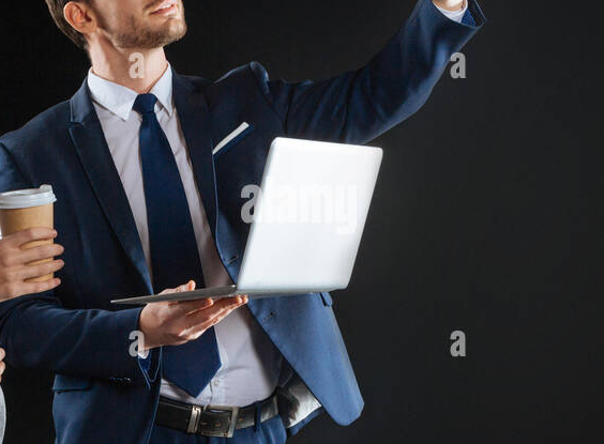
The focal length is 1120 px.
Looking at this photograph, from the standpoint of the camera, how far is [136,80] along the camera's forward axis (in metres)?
2.69

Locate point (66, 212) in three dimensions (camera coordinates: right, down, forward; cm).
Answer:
(-55, -2, 262)

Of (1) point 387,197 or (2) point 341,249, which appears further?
(1) point 387,197

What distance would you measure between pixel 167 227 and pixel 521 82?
3.62 feet

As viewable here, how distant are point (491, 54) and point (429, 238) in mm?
533

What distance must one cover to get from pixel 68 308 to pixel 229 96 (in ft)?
2.11

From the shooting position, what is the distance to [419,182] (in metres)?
3.08

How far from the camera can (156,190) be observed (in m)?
2.62

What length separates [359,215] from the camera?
98.2 inches

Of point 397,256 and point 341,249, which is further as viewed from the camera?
point 397,256

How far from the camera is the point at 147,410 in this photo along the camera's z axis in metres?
2.52

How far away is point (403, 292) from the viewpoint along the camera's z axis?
3057 millimetres

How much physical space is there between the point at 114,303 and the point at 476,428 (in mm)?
1080

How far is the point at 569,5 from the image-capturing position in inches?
122

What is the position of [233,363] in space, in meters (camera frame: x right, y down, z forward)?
(-0.16, 0.33, 2.58)

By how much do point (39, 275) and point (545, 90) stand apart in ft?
4.94

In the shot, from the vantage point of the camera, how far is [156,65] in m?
2.71

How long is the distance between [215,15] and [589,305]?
4.24ft

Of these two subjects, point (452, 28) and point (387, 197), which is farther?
point (387, 197)

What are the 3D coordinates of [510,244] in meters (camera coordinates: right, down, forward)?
(0.57, 0.06, 3.07)

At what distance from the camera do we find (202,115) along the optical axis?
2.69 meters
